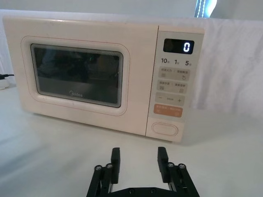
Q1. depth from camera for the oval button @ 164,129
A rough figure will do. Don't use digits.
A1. thirty-six centimetres

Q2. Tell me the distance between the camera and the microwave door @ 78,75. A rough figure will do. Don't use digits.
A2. thirty-seven centimetres

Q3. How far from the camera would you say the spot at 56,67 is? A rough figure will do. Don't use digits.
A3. thirty-eight centimetres

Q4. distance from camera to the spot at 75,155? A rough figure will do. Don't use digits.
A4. thirty-three centimetres

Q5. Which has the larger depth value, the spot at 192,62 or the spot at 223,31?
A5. the spot at 223,31

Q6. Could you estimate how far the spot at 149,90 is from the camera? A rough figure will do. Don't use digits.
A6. thirty-four centimetres

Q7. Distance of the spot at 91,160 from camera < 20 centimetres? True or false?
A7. false

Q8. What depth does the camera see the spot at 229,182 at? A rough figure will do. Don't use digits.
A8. twenty-nine centimetres

